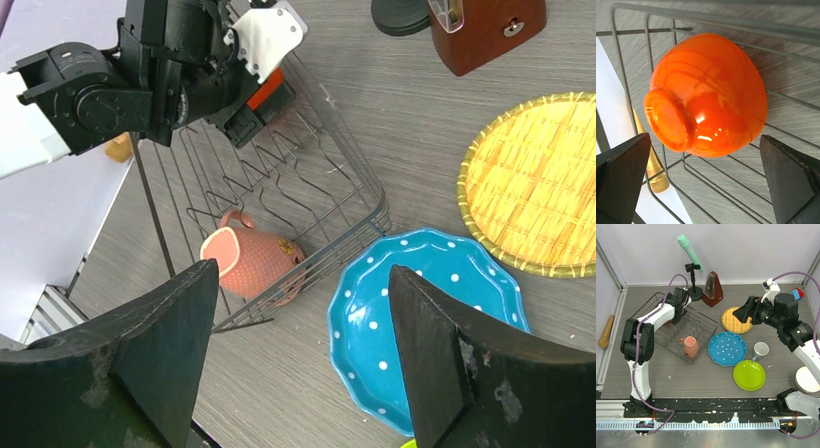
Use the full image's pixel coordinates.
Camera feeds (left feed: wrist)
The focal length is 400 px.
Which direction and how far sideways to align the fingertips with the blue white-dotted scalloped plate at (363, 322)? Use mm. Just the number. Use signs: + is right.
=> 62
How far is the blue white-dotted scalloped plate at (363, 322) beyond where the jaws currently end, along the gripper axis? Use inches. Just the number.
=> 4.5
